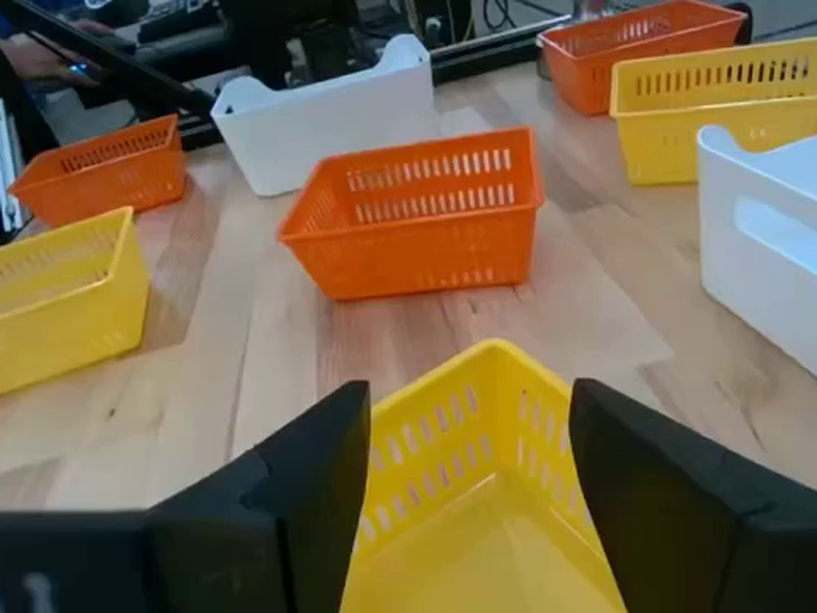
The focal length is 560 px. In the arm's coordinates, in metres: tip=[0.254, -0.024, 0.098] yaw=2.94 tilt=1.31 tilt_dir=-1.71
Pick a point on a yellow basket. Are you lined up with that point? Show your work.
Yellow basket: pixel (26, 312)
Where the gripper would land, going straight down: below the image
Error right in the image ~ -0.254 m
Error up in the image ~ 0.177 m
Image right, in the arm's axes = (cos(yaw), sin(yaw)) = (cos(2.94), sin(2.94)) = (-0.980, 0.200)
Image up, in the arm's axes = (-sin(yaw), cos(yaw)) = (-0.200, -0.980)
Move = error right * image right + error up * image up = -0.254 * (-0.980, 0.200) + 0.177 * (-0.200, -0.980) = (0.214, -0.224) m
Goal = tip + move = (0.254, -0.024) + (0.214, -0.224) = (0.468, -0.248) m
Length of the move = sqrt(0.214**2 + (-0.224)**2) = 0.310 m
Lined up (within 0.02 m)? 0.310 >= 0.02, so no
